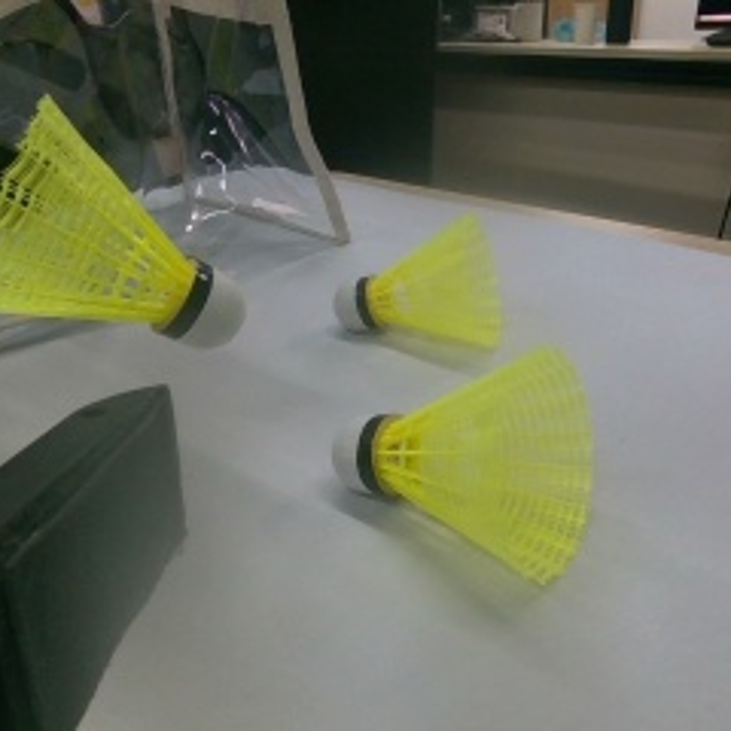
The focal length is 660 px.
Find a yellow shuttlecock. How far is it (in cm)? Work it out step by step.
Pixel: (443, 455)
Edges: (446, 397), (515, 566)
Apparent size = sqrt((515 - 446)^2 + (566 - 397)^2) = 183 px
Real size ≈ 5.4 cm
Depth = focal length * real size / apparent size = 660 * 5.4 / 183 = 19.5 cm
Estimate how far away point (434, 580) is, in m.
0.191
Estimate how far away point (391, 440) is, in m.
0.206
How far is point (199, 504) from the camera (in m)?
0.222
